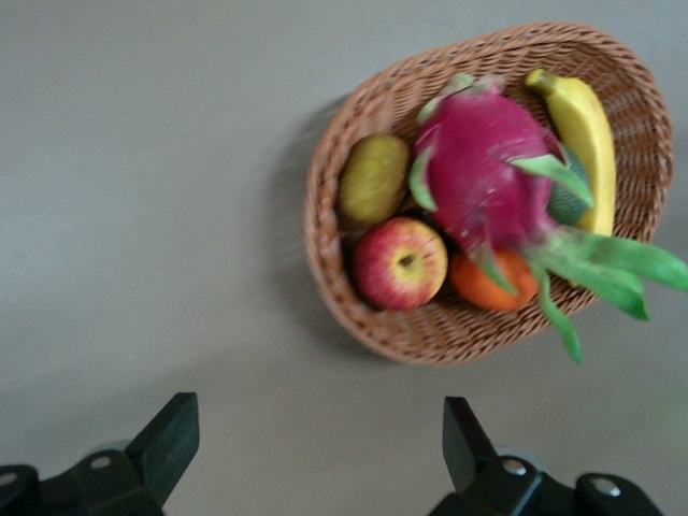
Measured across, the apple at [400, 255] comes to 2.7 inches.
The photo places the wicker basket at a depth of 13.8 inches.
